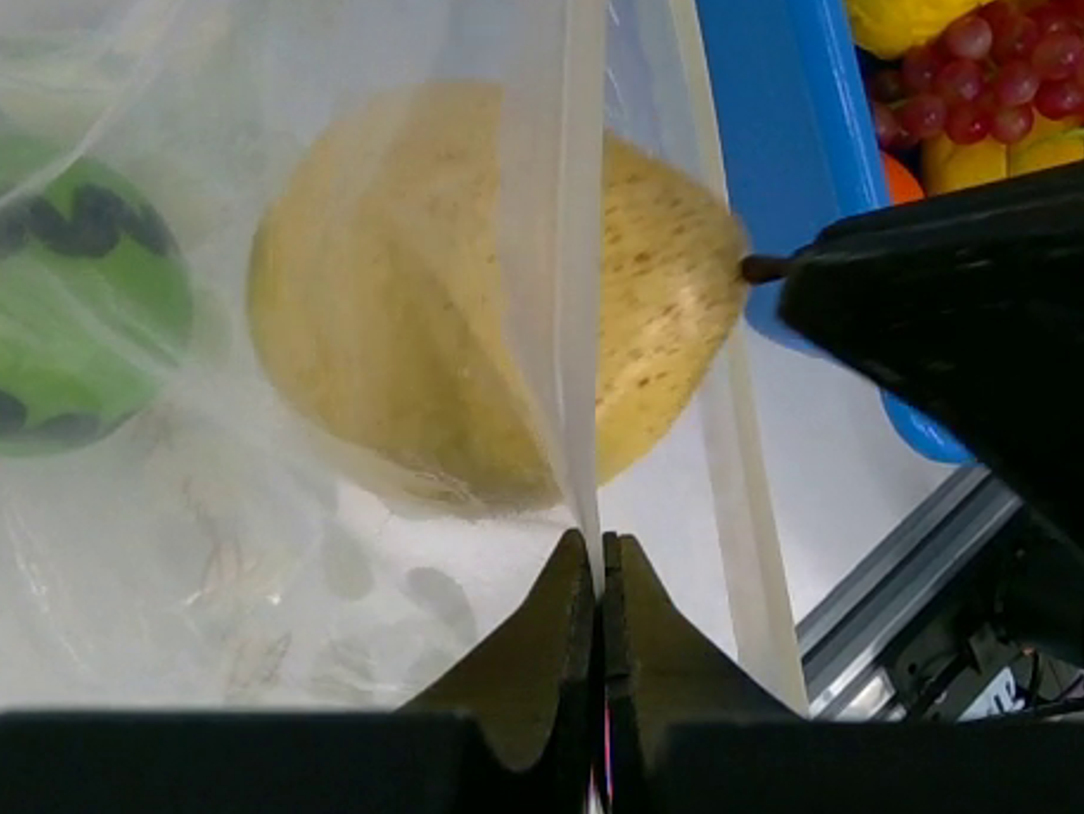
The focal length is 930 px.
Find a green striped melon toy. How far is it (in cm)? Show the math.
Location: (22, 323)
Edges: (23, 138), (23, 454)
Span in the image = 454 - 138 = 316 px
Physical span ≈ 9.2 cm
Depth = focal length * physical span / span in the image = 930 * 9.2 / 316 = 27.1 cm
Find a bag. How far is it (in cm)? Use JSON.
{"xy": [122, 55], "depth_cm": 27.7}
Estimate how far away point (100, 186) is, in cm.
27.6
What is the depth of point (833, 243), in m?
0.127
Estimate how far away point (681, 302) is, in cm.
13.0
